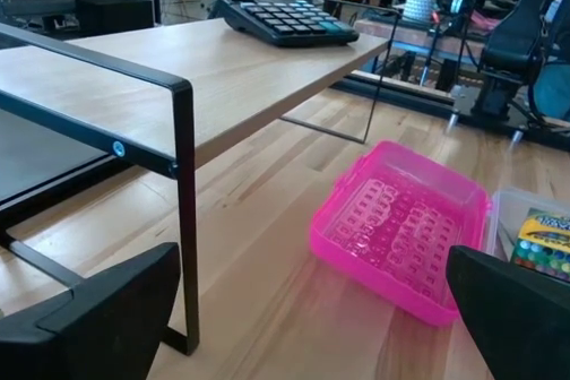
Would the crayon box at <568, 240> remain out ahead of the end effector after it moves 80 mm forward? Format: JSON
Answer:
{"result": true}
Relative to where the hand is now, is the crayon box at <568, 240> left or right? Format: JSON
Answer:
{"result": "right"}
